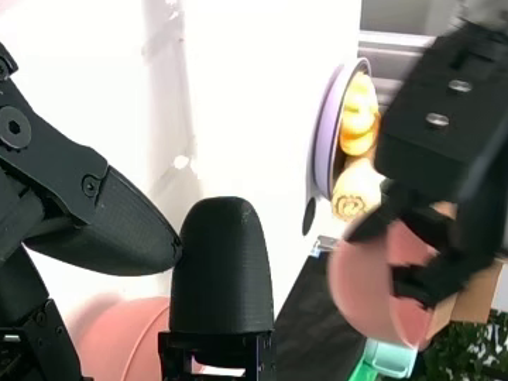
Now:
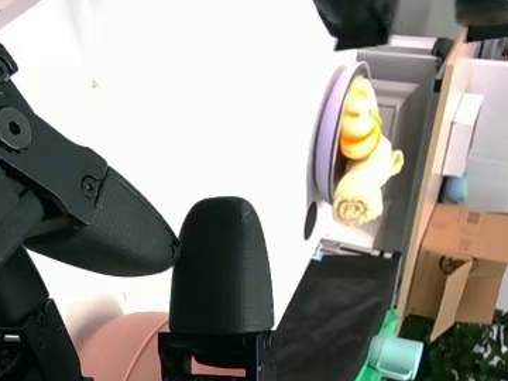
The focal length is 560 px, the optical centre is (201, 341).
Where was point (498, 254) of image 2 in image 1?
hidden
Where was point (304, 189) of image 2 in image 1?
[303, 186]
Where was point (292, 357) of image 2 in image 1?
[289, 353]
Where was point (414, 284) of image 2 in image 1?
hidden
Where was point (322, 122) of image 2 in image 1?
[322, 118]
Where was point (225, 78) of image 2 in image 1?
[226, 71]
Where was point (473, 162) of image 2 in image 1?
hidden
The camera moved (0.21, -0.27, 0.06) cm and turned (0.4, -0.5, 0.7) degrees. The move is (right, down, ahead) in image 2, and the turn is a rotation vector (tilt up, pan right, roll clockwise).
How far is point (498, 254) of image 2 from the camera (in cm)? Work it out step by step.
In image 1: hidden, so can't triangulate
Depth by eye ≈ 189.7 cm
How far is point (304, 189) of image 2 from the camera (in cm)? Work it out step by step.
In image 1: (303, 186)
Lens distortion: small
With the camera's turn undone = (303, 186) rotated by (-0.4, 0.5, -0.7) degrees = (306, 189)
Disparity in x = 306 − 304 = 2 px, too small to triangulate
Depth by eye ≈ 71.1 cm
